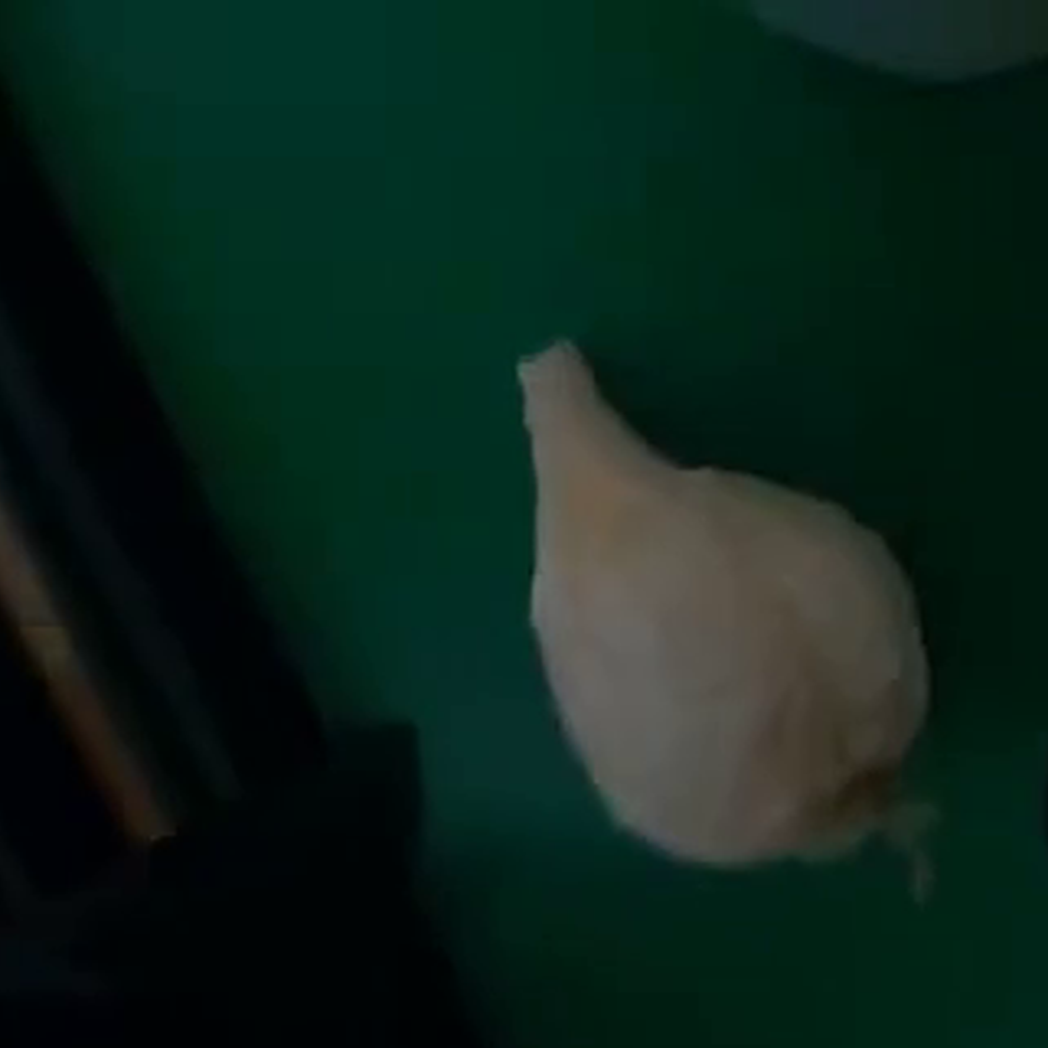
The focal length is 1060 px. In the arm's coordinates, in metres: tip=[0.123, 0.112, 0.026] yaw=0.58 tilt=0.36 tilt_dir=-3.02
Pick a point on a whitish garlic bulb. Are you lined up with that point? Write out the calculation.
Whitish garlic bulb: at (729, 654)
Spot straight below the gripper: (785, 733)
Offset right in the picture ~ -0.007 m
Offset up in the picture ~ 0.009 m
Picture right, in the arm's axes = (cos(yaw), sin(yaw)) = (cos(0.58), sin(0.58)) = (0.836, 0.548)
Picture up, in the arm's axes = (-sin(yaw), cos(yaw)) = (-0.548, 0.836)
Move = offset right * picture right + offset up * picture up = -0.007 * (0.836, 0.548) + 0.009 * (-0.548, 0.836) = (-0.011, 0.004) m
Target = tip + move = (0.123, 0.112) + (-0.011, 0.004) = (0.112, 0.116) m
Distance to move = sqrt((-0.011)**2 + 0.004**2) = 0.012 m
Lined up (within 0.02 m)? 0.012 < 0.02, so yes
